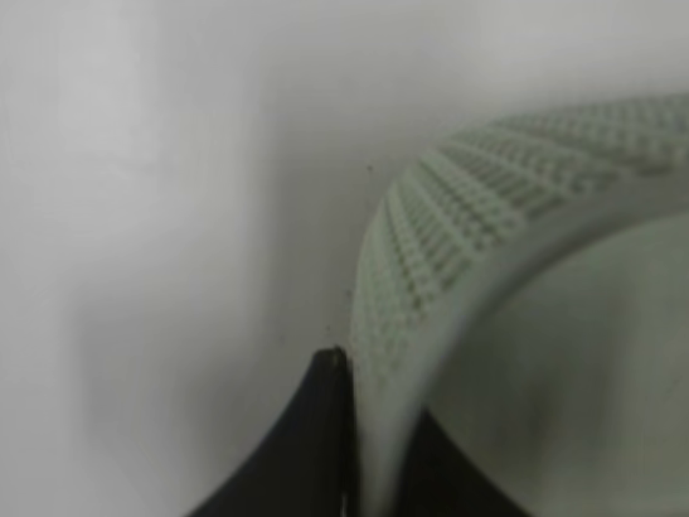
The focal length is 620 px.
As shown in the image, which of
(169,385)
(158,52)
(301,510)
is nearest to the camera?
(301,510)

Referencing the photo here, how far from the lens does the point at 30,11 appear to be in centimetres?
14.0

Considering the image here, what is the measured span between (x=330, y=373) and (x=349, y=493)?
0.063 feet

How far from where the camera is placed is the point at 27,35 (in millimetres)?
141

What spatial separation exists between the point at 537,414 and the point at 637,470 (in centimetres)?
3.5

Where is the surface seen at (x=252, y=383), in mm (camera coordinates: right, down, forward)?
(-25, 34, 171)

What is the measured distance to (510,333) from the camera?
5.88 inches

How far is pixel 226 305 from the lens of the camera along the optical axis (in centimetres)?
16.4

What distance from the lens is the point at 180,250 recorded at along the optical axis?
0.159 m

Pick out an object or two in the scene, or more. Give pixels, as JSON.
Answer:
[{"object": "perforated basket", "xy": [441, 269]}]

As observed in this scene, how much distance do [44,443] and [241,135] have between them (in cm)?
9.7

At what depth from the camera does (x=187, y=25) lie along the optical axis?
14.5 cm

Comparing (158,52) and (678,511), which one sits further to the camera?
(678,511)

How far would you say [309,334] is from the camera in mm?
170

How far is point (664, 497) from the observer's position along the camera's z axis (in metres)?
0.171

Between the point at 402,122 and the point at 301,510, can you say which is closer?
the point at 301,510

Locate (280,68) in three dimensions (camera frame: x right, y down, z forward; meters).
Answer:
(-0.016, -0.047, 0.151)

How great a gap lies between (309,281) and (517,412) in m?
0.062
